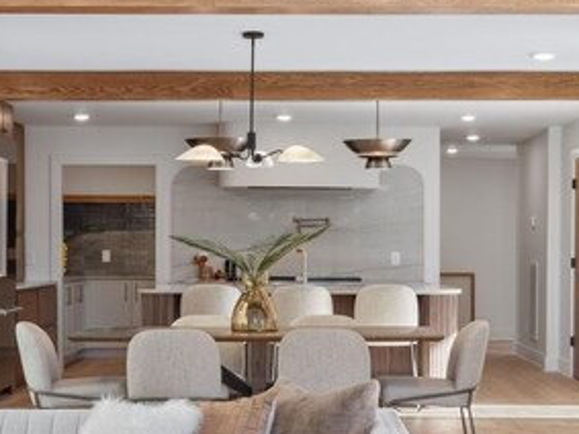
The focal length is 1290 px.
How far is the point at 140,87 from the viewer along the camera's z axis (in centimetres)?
861

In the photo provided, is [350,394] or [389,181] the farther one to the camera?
[389,181]

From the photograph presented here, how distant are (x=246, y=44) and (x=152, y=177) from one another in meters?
6.62

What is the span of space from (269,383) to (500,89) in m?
2.53

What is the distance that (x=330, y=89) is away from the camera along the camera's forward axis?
28.2ft

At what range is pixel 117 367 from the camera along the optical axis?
12257 mm

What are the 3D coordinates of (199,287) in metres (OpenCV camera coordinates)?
(-0.63, 0.49, 9.01)

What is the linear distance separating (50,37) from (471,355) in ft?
9.62

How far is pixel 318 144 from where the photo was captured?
474 inches

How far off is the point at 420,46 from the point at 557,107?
3277 millimetres

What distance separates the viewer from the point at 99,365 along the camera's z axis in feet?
41.0

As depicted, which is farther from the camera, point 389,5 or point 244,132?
point 244,132

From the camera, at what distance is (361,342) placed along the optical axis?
6.08m

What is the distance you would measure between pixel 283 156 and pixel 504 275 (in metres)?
6.60

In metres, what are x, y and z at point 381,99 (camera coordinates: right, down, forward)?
(0.62, -0.79, 8.70)

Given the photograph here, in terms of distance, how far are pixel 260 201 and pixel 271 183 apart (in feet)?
2.08

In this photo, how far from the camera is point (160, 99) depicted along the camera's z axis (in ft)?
28.7

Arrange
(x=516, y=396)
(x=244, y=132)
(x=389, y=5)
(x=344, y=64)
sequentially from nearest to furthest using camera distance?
1. (x=389, y=5)
2. (x=344, y=64)
3. (x=516, y=396)
4. (x=244, y=132)

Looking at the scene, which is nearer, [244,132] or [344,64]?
[344,64]

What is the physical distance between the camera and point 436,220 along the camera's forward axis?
488 inches

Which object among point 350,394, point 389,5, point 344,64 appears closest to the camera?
point 350,394

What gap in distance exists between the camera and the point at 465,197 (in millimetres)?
15114

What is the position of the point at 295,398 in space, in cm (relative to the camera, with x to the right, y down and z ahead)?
(2, 56, 399)
